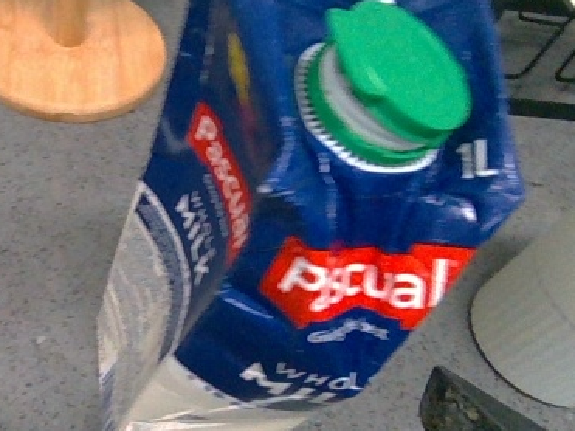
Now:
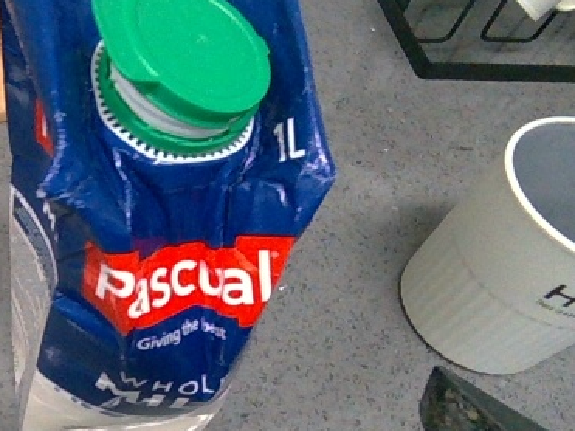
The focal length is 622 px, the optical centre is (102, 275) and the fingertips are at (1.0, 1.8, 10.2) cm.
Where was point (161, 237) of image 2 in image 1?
[344, 240]
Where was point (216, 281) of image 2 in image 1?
[382, 284]
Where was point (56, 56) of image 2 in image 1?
[278, 65]
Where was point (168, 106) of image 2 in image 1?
[387, 119]
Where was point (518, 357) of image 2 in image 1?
out of view
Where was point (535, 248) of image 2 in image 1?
out of view
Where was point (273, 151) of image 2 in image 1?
[456, 168]
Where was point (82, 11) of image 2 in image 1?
[297, 27]
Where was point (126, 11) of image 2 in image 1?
[356, 30]
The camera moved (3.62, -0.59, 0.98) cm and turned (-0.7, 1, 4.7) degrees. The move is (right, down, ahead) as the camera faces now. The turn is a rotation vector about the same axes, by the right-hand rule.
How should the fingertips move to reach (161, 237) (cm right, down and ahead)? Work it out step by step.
In image 1: (344, 240)
Lens distortion: small
Corrected for the turn = (344, 240) rotated by (0.7, -1, -4.7) degrees = (328, 213)
Disparity in x = 328 - 161 = 167 px
Pixels from centre = 328 - 102 = 226 px
Depth = (focal length * move right - pixels from centre * move ahead) / disparity = (622 * 3.62 - 226 * 0.98) / 167 = (2251.64 - 221.48) / 167 = 2030.16 / 167 = 12.2 cm
Right of the camera = (x - centre x) * depth / focal length = (161 - 102) * 12.2 / 622 = 1.2 cm
Down from the camera = (y - centre y) * depth / focal length = (237 - 275) * 12.2 / 622 = -0.7 cm
From the fingertips = (right, down, depth) - fingertips = (1.2, -0.7, 12.2) - (1.0, 1.8, 10.2) = (0.2, -2.5, 2.0) cm
Between the fingers? no
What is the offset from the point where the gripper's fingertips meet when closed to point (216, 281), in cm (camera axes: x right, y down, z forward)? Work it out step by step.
In image 1: (382, 284)
Lens distortion: small
Corrected for the turn = (382, 284) rotated by (0.7, -1, -4.7) degrees = (369, 254)
Disparity in x = 369 - 216 = 153 px
Pixels from centre = 369 - 102 = 267 px
Depth = (focal length * move right - pixels from centre * move ahead) / disparity = (622 * 3.62 - 267 * 0.98) / 153 = (2251.64 - 261.66) / 153 = 1989.98 / 153 = 13.0 cm
Right of the camera = (x - centre x) * depth / focal length = (216 - 102) * 13.0 / 622 = 2.4 cm
Down from the camera = (y - centre y) * depth / focal length = (281 - 275) * 13.0 / 622 = 0.1 cm
From the fingertips = (right, down, depth) - fingertips = (2.4, 0.1, 13.0) - (1.0, 1.8, 10.2) = (1.4, -1.7, 2.8) cm
Between the fingers? no
